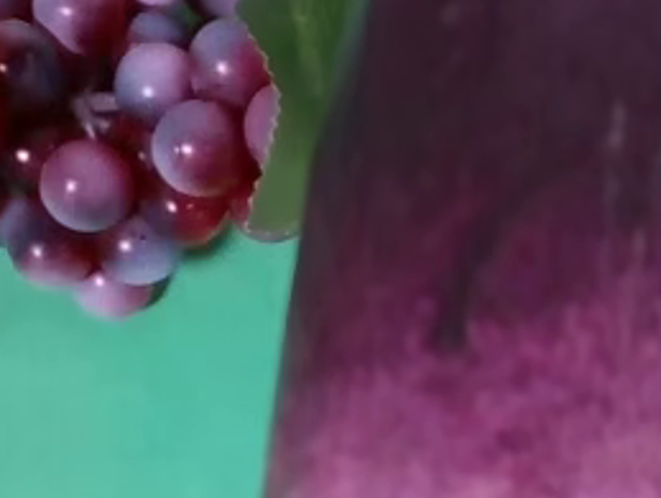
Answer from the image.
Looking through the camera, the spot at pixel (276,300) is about 35.8 centimeters away.
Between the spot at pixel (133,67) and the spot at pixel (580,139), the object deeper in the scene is the spot at pixel (133,67).
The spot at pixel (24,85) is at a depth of 32.3 centimeters.
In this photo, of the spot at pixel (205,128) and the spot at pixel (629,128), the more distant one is the spot at pixel (205,128).
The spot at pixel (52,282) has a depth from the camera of 34.8 centimeters.
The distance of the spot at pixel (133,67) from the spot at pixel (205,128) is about 2.4 centimeters.
